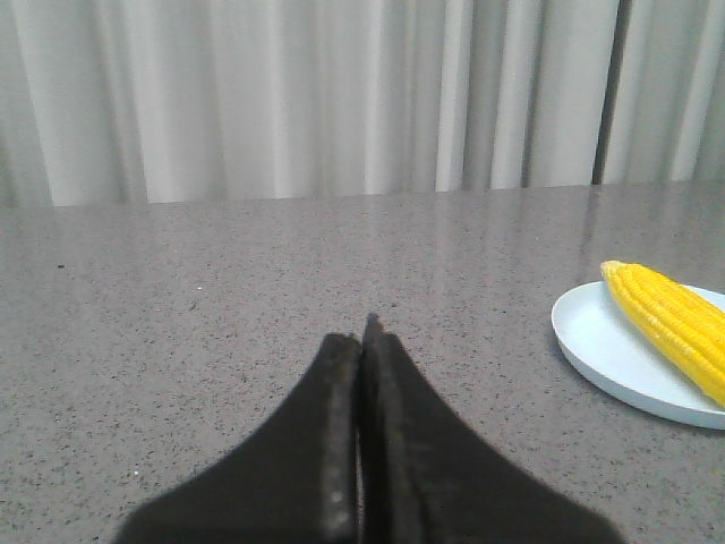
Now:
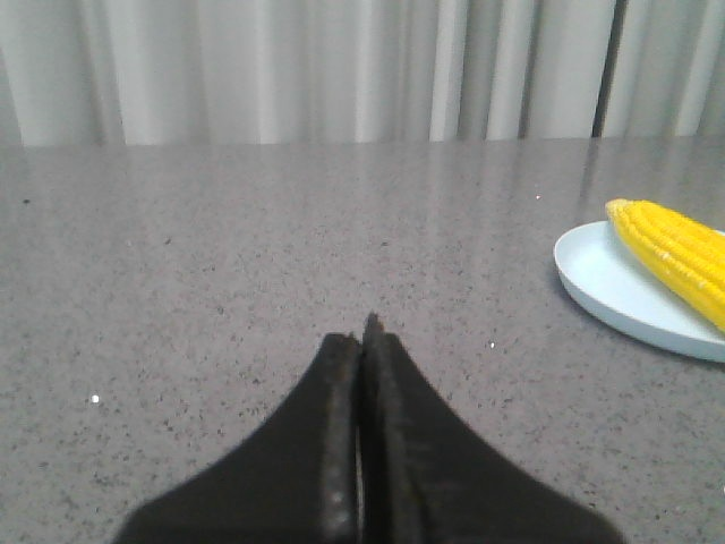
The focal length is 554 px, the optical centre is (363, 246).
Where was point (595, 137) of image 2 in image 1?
[595, 185]
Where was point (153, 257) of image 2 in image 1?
[180, 324]
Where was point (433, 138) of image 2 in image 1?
[439, 189]
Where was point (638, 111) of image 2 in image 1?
[636, 158]
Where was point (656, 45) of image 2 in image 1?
[651, 97]
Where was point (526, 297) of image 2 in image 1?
[526, 361]
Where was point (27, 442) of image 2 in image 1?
[78, 515]
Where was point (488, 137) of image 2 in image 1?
[492, 187]
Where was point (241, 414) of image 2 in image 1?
hidden
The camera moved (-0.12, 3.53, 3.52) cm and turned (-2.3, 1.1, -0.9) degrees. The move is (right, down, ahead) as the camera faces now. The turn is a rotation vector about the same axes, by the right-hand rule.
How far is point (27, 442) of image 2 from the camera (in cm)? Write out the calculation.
In image 1: (78, 515)
Lens distortion: small
Without the rotation = (78, 515) rotated by (2.3, -1.1, 0.9) degrees = (66, 486)
Parallax in y = 486 − 442 = 44 px
Pixels from centre = 486 − 246 = 240 px
Depth = (focal length × move down − pixels from centre × move ahead) / parallax = (554 × 3.53 − 240 × 3.52) / 44 = (1955.62 − 844.8) / 44 = 1110.82 / 44 = 25.2 cm
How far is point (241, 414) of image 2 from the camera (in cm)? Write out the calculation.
In image 1: hidden, so can't triangulate
Depth by eye ≈ 28.3 cm
